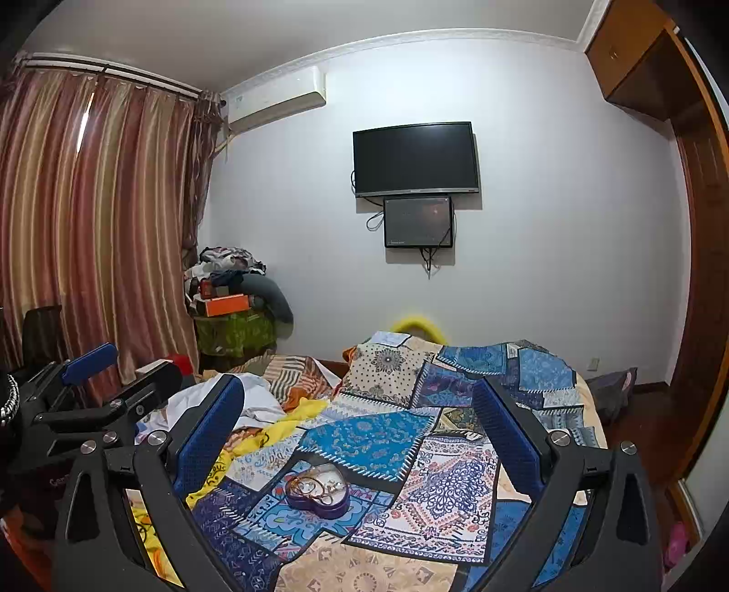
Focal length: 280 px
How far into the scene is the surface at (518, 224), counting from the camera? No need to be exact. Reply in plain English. The z-distance from the camera to the surface at (518, 224) is 1.4 metres.
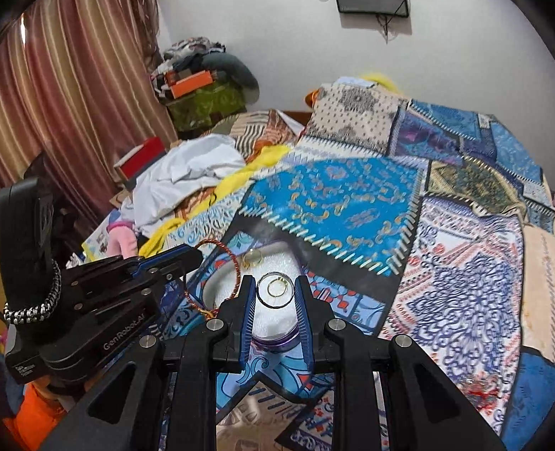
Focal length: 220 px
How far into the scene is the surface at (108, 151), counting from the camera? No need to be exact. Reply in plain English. The z-distance from the camera to the surface at (108, 151) is 1.2 metres.
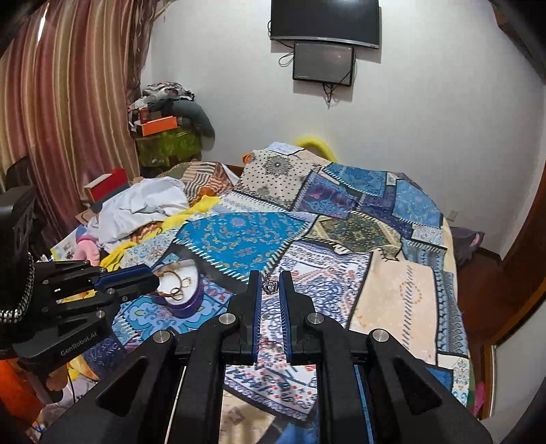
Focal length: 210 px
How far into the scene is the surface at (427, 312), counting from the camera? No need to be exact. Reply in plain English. The z-distance from the camera to the surface at (427, 312) is 0.3 metres.
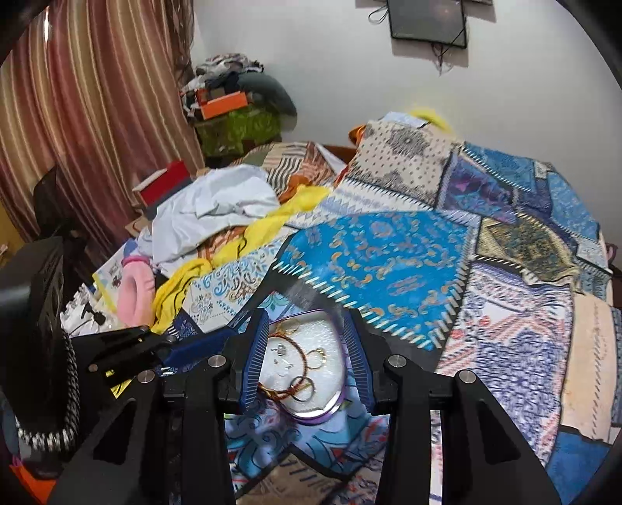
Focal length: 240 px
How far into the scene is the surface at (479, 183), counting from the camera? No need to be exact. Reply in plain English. The z-distance from the camera to the surface at (479, 183) is 0.4 metres.
